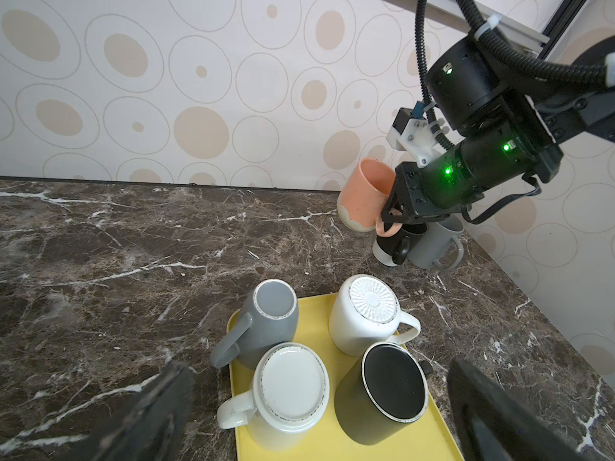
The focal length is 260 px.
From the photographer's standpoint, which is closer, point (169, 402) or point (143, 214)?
point (169, 402)

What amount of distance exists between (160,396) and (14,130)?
62.0 centimetres

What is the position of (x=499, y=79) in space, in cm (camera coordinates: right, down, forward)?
(16.7, -12.3, 21.6)

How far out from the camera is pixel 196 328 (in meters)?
0.368

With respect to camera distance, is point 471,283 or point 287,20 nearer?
point 287,20

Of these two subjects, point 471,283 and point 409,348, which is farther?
point 471,283

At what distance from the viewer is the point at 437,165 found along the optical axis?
286mm

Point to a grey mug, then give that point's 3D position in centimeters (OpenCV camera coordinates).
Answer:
(437, 247), at (27.4, 3.3, 52.7)

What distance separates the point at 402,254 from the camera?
0.474 m

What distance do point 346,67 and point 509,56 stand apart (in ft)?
1.308

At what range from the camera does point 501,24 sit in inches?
20.98

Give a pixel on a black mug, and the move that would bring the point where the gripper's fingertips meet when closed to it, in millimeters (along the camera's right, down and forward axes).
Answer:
(397, 243), offset (173, -27, 402)

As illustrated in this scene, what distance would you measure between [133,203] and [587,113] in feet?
2.020

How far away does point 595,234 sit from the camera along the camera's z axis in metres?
0.538

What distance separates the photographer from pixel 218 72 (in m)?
0.487

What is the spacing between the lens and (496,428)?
6.6 cm

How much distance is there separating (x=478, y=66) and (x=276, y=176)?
50.1 cm

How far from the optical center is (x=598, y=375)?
1.576 feet

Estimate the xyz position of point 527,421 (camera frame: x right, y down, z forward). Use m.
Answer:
(0.055, 0.044, 0.061)
